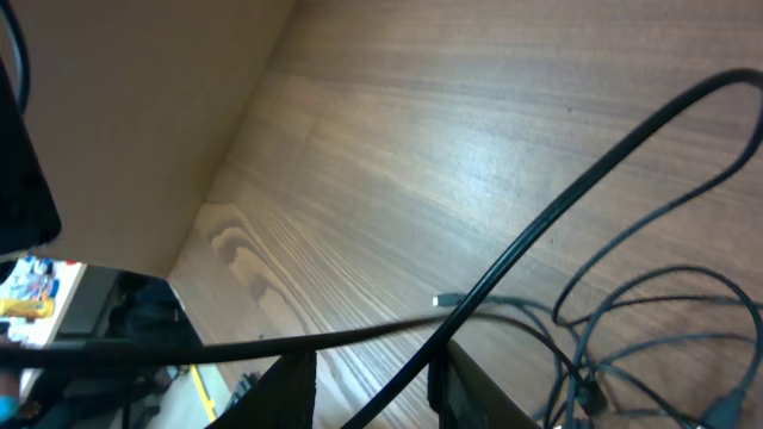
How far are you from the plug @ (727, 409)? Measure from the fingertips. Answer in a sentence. The gap from the gripper tips to the plug @ (727, 409) is around 31.5 centimetres.
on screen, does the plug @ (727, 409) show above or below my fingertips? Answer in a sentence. The plug @ (727, 409) appears below the fingertips in the picture.
